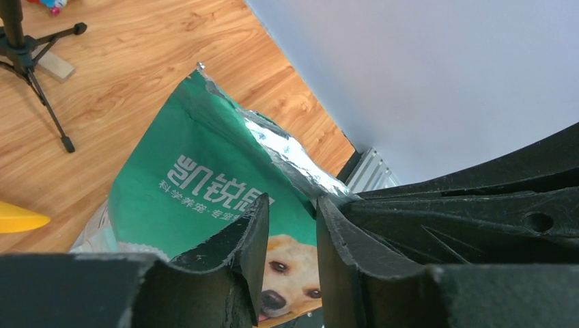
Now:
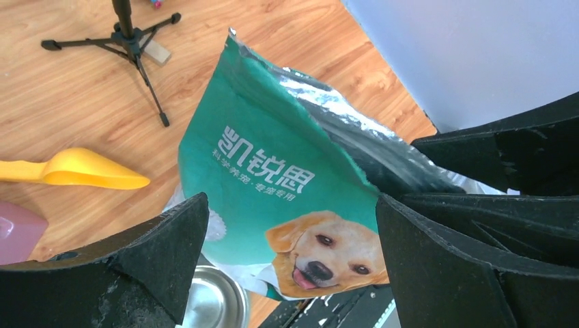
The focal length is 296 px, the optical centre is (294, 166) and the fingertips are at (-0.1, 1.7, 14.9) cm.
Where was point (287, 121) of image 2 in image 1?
[248, 151]
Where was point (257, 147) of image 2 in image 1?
[217, 172]
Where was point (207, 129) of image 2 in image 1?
[154, 160]
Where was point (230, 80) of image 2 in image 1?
[188, 109]
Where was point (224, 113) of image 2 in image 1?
[179, 142]
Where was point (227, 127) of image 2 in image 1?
[182, 156]
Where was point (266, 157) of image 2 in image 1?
[226, 180]
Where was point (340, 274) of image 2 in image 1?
[293, 301]
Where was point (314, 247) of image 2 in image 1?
[267, 275]
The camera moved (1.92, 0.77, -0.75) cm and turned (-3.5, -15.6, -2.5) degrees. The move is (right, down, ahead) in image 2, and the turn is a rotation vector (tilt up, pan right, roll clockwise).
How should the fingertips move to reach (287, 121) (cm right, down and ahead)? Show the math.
Match in image 1: (248, 151)
Lens distortion: small
With the camera's turn undone = (248, 151) rotated by (3.5, 15.6, 2.5) degrees = (330, 133)
Parallax in x = 330 - 287 = 43 px
Pixels from centre = 330 - 294 = 36 px
Depth = (focal length * move right - pixels from centre * move ahead) / parallax = (296 * 1.92 - 36 * (-0.75)) / 43 = (568.32 - (-27)) / 43 = 595.32 / 43 = 13.8 cm
Right of the camera = (x - centre x) * depth / focal length = (287 - 294) * 13.8 / 296 = -0.3 cm
Down from the camera = (y - centre y) * depth / focal length = (121 - 166) * 13.8 / 296 = -2.1 cm
From the fingertips = (right, down, depth) - fingertips = (-0.3, -2.1, 13.8) - (-0.1, 1.7, 14.9) = (-0.2, -3.8, -1.1) cm
Would the fingertips close on that exact spot? no
